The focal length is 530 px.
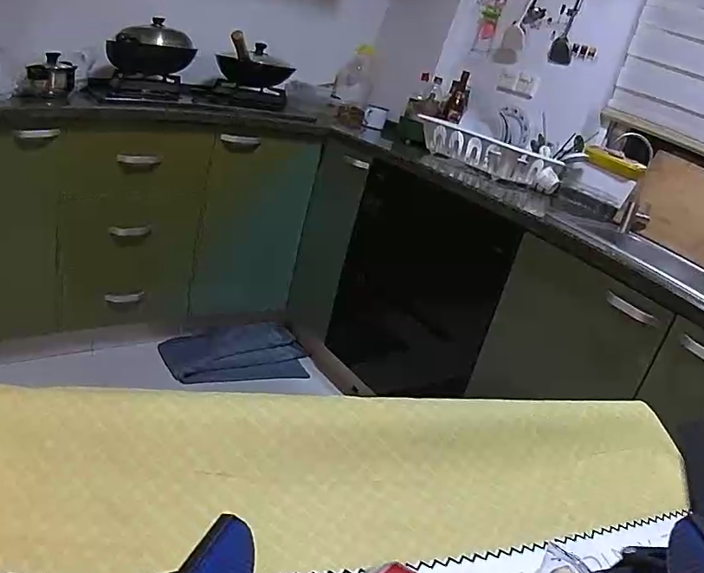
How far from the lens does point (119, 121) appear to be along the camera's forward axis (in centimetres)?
139.7

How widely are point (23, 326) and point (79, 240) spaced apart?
0.330 meters

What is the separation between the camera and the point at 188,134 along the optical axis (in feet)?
5.053

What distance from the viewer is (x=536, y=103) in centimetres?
177.2

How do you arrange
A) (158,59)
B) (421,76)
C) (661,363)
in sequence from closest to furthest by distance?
1. (661,363)
2. (158,59)
3. (421,76)

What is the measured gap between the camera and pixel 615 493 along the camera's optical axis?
1.280 feet

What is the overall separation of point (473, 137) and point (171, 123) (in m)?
0.923

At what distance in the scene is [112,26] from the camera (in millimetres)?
1651

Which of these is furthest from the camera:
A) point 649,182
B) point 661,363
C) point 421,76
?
point 421,76

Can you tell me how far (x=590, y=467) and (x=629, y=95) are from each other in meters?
1.576

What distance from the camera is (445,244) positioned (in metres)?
1.383

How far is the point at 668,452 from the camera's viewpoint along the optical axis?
45.9 centimetres

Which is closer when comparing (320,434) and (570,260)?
(320,434)

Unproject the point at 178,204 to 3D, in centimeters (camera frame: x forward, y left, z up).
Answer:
(161.8, 55.1, 27.0)

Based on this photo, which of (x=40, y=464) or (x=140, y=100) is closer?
(x=40, y=464)

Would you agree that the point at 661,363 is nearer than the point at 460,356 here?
Yes

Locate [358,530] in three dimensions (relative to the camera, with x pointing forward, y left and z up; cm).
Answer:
(31.2, 0.0, -15.2)

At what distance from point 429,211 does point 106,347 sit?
1141 millimetres

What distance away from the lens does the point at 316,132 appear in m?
1.771

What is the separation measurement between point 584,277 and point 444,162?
0.696m

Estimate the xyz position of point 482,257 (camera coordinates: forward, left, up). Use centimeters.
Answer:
(128.5, -31.8, 7.6)

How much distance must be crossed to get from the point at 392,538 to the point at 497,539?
7.7 cm

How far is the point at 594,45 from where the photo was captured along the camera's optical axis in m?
1.587
